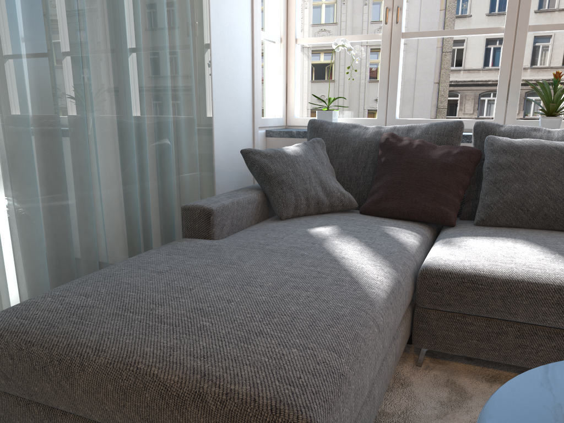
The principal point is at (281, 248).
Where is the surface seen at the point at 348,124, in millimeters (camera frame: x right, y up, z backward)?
(363, 672, -2642)

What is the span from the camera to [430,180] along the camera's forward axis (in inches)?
88.5

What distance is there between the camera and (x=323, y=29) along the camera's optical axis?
192ft

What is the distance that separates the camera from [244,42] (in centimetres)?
273

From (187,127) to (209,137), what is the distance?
20 cm

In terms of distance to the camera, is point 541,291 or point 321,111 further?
point 321,111

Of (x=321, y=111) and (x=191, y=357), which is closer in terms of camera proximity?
(x=191, y=357)

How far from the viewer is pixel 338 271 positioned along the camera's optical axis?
1540 millimetres

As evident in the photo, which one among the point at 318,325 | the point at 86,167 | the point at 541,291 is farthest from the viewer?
the point at 86,167

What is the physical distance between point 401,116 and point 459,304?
59.0m

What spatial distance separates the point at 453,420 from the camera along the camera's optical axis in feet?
4.91

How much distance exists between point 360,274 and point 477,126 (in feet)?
4.28

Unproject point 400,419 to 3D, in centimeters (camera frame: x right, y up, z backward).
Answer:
(36, -53, -150)

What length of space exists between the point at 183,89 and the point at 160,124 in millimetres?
240

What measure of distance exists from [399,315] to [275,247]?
53 centimetres

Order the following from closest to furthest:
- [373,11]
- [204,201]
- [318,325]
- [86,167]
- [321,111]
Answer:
[318,325]
[86,167]
[204,201]
[321,111]
[373,11]

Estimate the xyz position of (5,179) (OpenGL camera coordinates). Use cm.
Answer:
(-85, 21, -149)

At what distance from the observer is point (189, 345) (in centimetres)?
107

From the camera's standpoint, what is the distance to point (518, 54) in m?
2.71

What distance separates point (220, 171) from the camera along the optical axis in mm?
2645

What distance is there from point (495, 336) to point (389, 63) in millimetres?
1983

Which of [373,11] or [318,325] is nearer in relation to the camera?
[318,325]

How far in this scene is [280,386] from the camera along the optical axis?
3.07 ft
